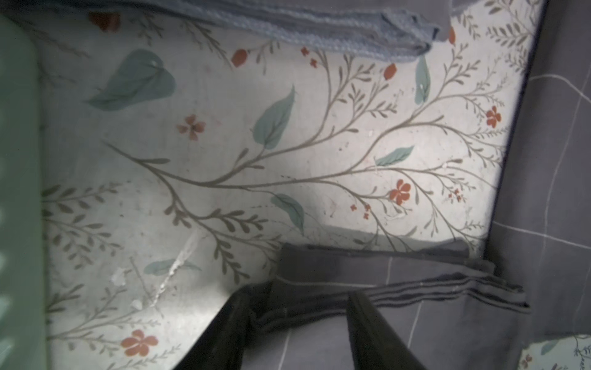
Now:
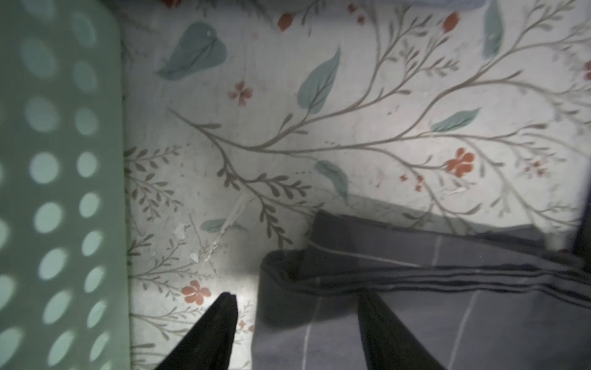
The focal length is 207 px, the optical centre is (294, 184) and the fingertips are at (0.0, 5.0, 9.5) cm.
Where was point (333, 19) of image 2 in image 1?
[287, 60]
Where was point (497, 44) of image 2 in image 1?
[425, 92]
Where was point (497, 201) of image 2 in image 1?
[429, 223]
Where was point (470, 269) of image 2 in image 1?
[415, 283]
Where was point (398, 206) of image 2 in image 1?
[349, 233]
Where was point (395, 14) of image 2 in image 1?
[344, 60]
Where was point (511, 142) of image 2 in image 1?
[437, 174]
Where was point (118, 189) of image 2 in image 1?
[33, 237]
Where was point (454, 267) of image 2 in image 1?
[403, 283]
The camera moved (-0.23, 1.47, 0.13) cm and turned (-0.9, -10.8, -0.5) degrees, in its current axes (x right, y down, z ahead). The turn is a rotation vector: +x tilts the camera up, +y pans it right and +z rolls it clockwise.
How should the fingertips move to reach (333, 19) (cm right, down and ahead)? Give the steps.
In image 1: (287, 60)
Lens distortion: small
Corrected for the turn = (287, 60) rotated by (0.9, 10.8, 0.5) degrees = (328, 54)
Shift in y = 54 − 19 = 35 px
Pixels from centre = 54 − 184 = -130 px
Depth = (focal length × move down − pixels from centre × move ahead) / shift = (207 × 1.47 − (-130) × 0.13) / 35 = (304.29 − (-16.9)) / 35 = 321.19 / 35 = 9.2 cm
Right of the camera ≈ 1.7 cm
Down from the camera ≈ -6.8 cm
Offset = (right, down, depth) − fingertips = (1.7, -6.8, 9.2) − (0.0, 5.0, 9.5) = (1.7, -11.8, -0.3) cm
Would the fingertips close on that exact spot? no
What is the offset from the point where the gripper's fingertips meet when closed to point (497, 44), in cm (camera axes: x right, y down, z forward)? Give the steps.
In image 1: (425, 92)
Lens distortion: small
Corrected for the turn = (425, 92) rotated by (0.9, 10.8, 0.5) degrees = (490, 75)
Shift in y = 75 − 44 = 31 px
Pixels from centre = 75 − 184 = -109 px
Depth = (focal length × move down − pixels from centre × move ahead) / shift = (207 × 1.47 − (-109) × 0.13) / 31 = (304.29 − (-14.17)) / 31 = 318.46 / 31 = 10.3 cm
Right of the camera ≈ 10.1 cm
Down from the camera ≈ -6.5 cm
Offset = (right, down, depth) − fingertips = (10.1, -6.5, 10.3) − (0.0, 5.0, 9.5) = (10.1, -11.5, 0.8) cm
Would the fingertips close on that exact spot? no
